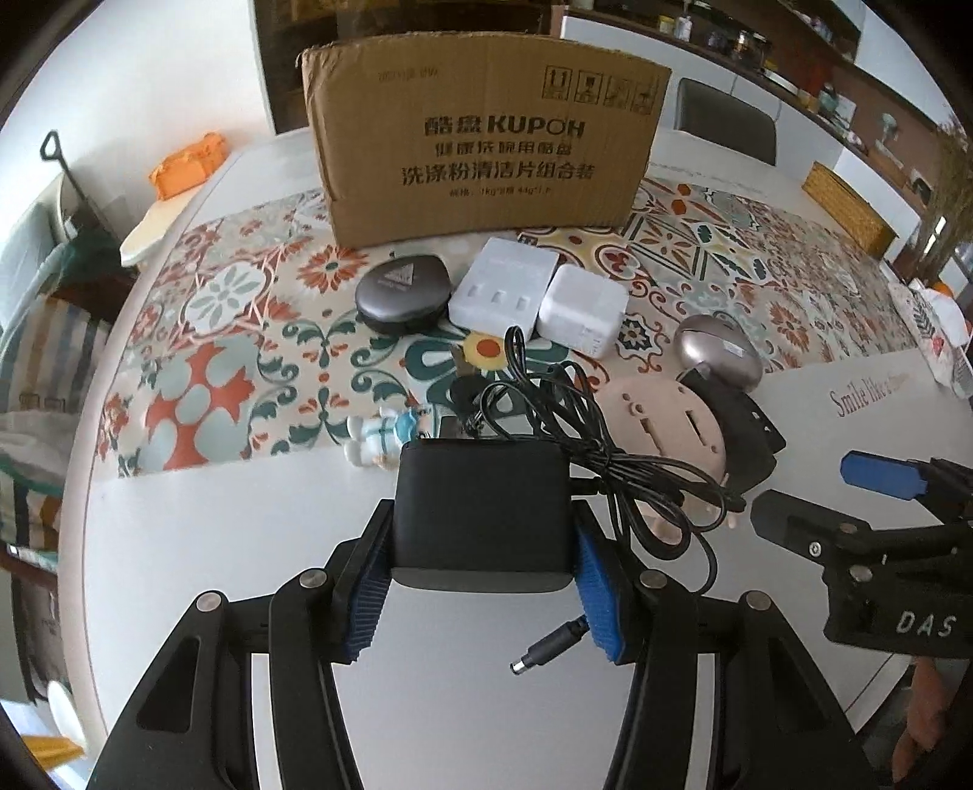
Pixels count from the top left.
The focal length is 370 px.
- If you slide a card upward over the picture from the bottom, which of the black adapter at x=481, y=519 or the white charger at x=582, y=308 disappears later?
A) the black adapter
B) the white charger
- B
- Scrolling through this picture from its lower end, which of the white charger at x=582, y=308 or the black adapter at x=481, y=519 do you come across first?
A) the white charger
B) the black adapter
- B
